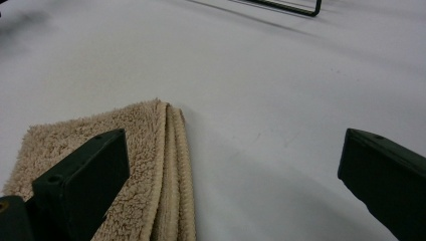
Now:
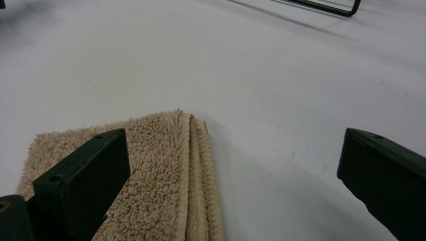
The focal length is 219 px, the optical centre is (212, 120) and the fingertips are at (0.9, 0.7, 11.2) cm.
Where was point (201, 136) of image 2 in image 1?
[176, 121]
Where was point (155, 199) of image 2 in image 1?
[133, 175]
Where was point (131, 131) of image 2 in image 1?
[114, 119]
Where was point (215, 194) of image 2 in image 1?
[187, 170]
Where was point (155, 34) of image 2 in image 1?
[141, 38]
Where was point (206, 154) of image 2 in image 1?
[181, 136]
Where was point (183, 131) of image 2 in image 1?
[160, 117]
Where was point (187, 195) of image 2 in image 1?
[162, 170]
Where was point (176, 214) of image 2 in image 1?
[151, 187]
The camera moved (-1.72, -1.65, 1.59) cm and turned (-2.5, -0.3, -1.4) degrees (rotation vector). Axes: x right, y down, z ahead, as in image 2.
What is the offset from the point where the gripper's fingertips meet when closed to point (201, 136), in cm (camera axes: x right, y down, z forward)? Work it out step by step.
In image 1: (176, 121)
Lens distortion: small
Without the rotation = (176, 121) rotated by (2.5, 0.3, 1.4) degrees = (177, 111)
Parallax in y = 111 - 136 = -25 px
Pixels from centre = 111 - 120 = -9 px
Depth = (focal length * move down - pixels from centre * move ahead) / parallax = (219 * (-1.65) - (-9) * 1.59) / (-25) = (-361.35 - (-14.31)) / (-25) = -347.04 / (-25) = 13.9 cm
Right of the camera = (x - centre x) * depth / focal length = (201 - 212) * 13.9 / 219 = -0.7 cm
Down from the camera = (y - centre y) * depth / focal length = (136 - 120) * 13.9 / 219 = 1.0 cm
From the fingertips = (right, down, depth) - fingertips = (-0.7, 1.0, 13.9) - (0.9, 0.7, 11.2) = (-1.6, 0.3, 2.7) cm
Would closing now pinch that exact spot? no
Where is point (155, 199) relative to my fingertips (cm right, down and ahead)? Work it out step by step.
In image 1: (133, 175)
Lens distortion: small
Without the rotation = (133, 175) rotated by (2.5, 0.3, 1.4) degrees = (134, 163)
Parallax in y = 163 - 199 = -36 px
Pixels from centre = 163 - 120 = 43 px
Depth = (focal length * move down - pixels from centre * move ahead) / parallax = (219 * (-1.65) - 43 * 1.59) / (-36) = (-361.35 - 68.37) / (-36) = -429.72 / (-36) = 11.9 cm
Right of the camera = (x - centre x) * depth / focal length = (155 - 212) * 11.9 / 219 = -3.1 cm
Down from the camera = (y - centre y) * depth / focal length = (199 - 120) * 11.9 / 219 = 4.3 cm
From the fingertips = (right, down, depth) - fingertips = (-3.1, 4.3, 11.9) - (0.9, 0.7, 11.2) = (-4.0, 3.6, 0.7) cm
Would closing now pinch that exact spot? no
